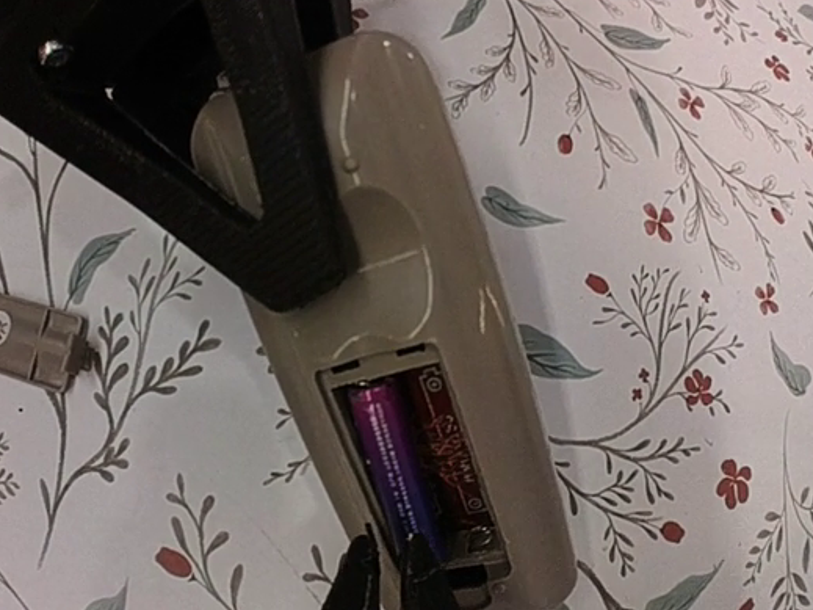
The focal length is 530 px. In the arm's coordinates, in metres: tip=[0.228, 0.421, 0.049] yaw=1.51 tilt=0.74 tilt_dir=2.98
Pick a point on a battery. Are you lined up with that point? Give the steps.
Battery: pixel (381, 413)
Where the gripper would land if lowered straight down: (374, 523)
Error right in the image ≈ -0.001 m
Error up in the image ≈ 0.028 m
Image right, in the arm's axes = (cos(yaw), sin(yaw)) = (cos(1.51), sin(1.51)) = (0.061, 0.998)
Image up, in the arm's axes = (-sin(yaw), cos(yaw)) = (-0.998, 0.061)
Move = error right × image right + error up × image up = -0.001 × (0.061, 0.998) + 0.028 × (-0.998, 0.061) = (-0.028, 0.001) m
Goal = tip + move = (0.228, 0.421) + (-0.028, 0.001) = (0.200, 0.422) m
Distance to move = √((-0.028)² + 0.001²) = 0.028 m
Lined up (within 0.02 m)? 0.028 ≥ 0.02, so no
